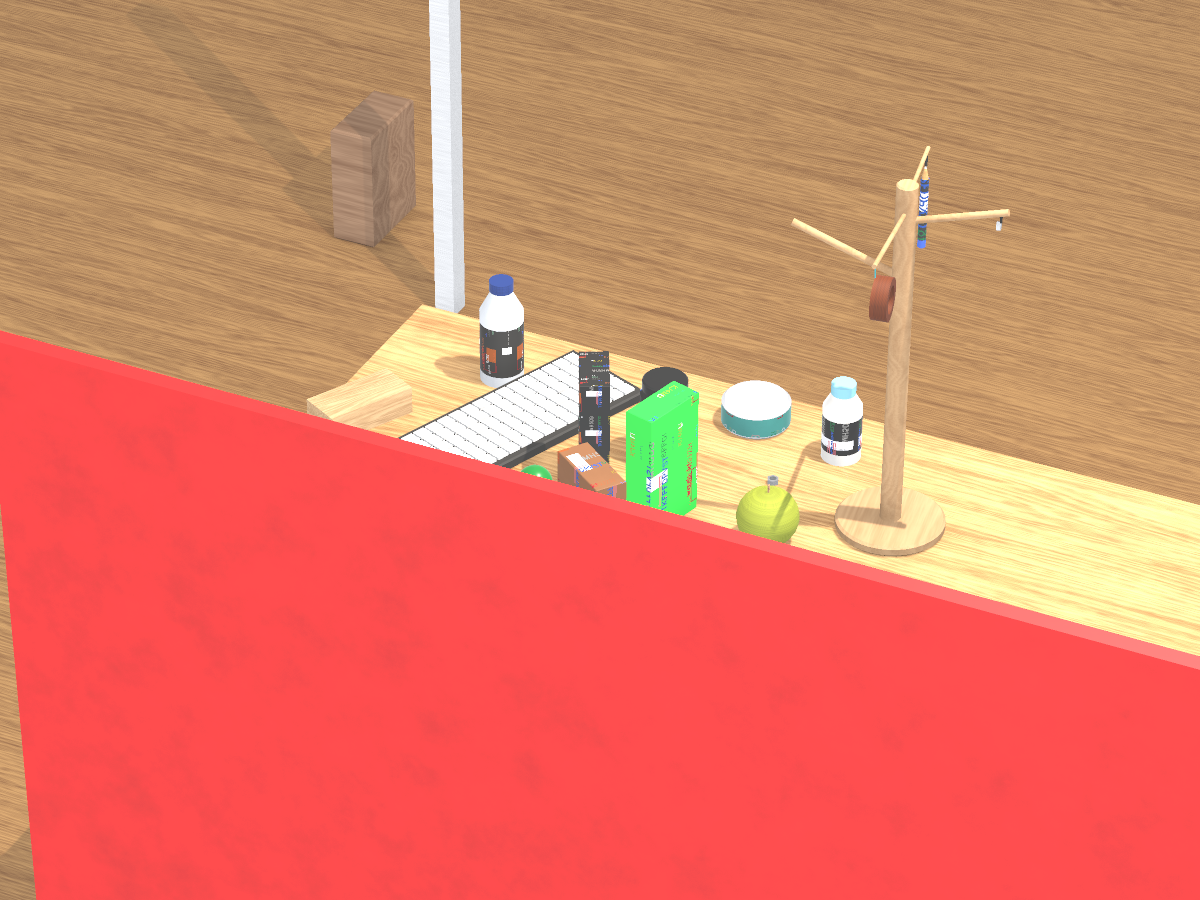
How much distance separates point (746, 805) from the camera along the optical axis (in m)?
4.235

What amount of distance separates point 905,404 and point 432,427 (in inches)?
23.78

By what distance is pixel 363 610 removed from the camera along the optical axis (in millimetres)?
4329

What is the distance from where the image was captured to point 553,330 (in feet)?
22.268

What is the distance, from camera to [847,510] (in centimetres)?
493.8

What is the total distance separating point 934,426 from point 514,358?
153.5 centimetres

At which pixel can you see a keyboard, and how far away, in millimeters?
(519,415), 5097 millimeters

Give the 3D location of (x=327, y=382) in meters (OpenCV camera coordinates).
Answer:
(-0.431, -0.107, 6.656)

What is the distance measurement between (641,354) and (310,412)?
1691mm

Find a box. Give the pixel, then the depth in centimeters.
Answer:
(594, 401), 491.1 centimeters

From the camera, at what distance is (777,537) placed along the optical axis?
486.7 centimetres

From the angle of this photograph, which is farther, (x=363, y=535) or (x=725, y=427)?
(x=725, y=427)

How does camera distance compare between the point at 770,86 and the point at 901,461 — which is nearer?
the point at 901,461

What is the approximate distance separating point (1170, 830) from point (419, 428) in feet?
4.483

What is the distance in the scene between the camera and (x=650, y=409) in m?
4.845

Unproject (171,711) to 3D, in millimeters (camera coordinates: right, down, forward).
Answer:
(-461, 282, 4531)

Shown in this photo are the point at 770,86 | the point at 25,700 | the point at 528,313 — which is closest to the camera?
the point at 25,700

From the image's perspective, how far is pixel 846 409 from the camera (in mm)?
4999

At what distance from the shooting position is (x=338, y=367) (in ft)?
21.959
